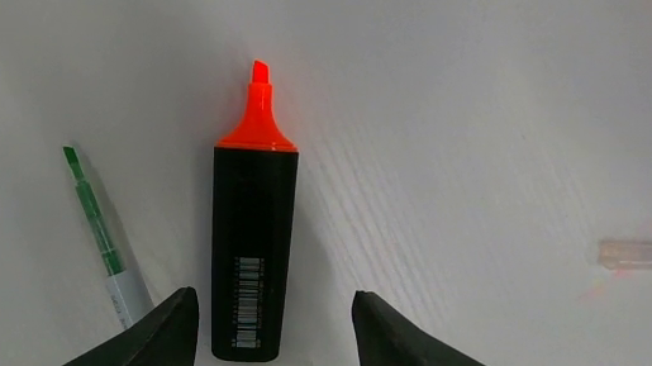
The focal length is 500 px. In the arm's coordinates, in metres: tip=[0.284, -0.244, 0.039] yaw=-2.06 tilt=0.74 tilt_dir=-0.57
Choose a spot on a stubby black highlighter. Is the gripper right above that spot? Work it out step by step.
Stubby black highlighter: pixel (255, 158)
Going straight down, the gripper lands at: (277, 293)
Offset right in the picture ~ -0.008 m
Offset up in the picture ~ 0.045 m
Picture right, in the arm's axes = (cos(yaw), sin(yaw)) = (cos(-2.06), sin(-2.06)) = (-0.470, -0.883)
Picture up, in the arm's axes = (-sin(yaw), cos(yaw)) = (0.883, -0.470)
Move = offset right * picture right + offset up * picture up = -0.008 * (-0.470, -0.883) + 0.045 * (0.883, -0.470) = (0.043, -0.014) m
Goal = tip + move = (0.284, -0.244) + (0.043, -0.014) = (0.327, -0.258) m
Distance to move = sqrt(0.043**2 + (-0.014)**2) = 0.045 m
Lined up (within 0.02 m)? 0.045 >= 0.02, so no
